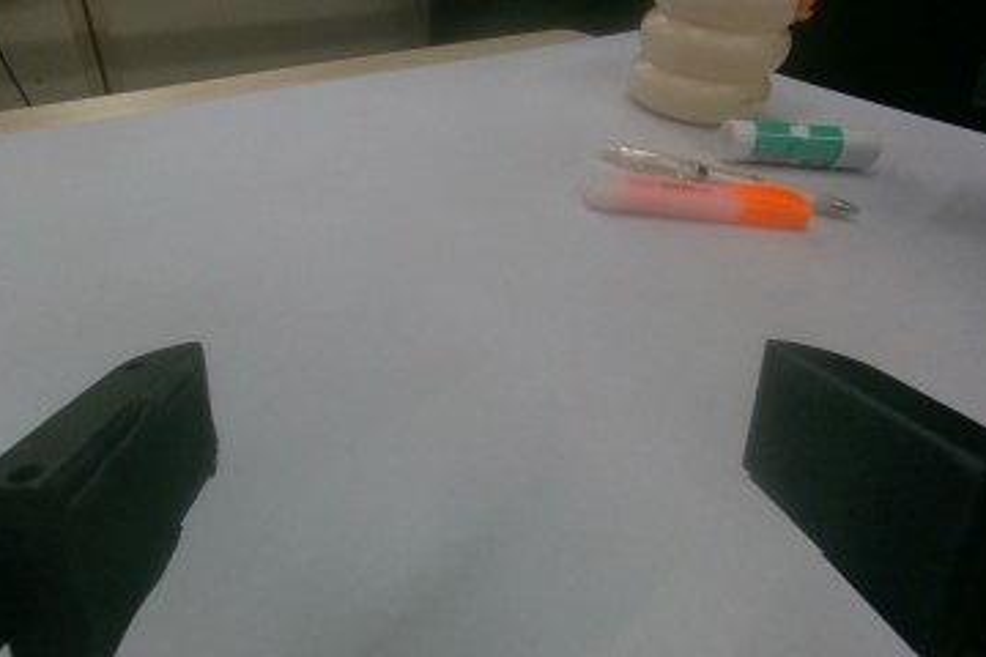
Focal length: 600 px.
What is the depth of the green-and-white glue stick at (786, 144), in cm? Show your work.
Physical size: about 10.1 cm
Endpoints: (718, 139), (879, 151)
Size in the image = sqrt((879 - 718)^2 + (151 - 139)^2) = 161 px
Distance = focal length * physical size / size in the image = 600 * 10.1 / 161 = 37.6 cm
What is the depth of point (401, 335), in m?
0.236
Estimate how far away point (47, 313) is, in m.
0.232
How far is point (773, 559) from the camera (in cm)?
17.2
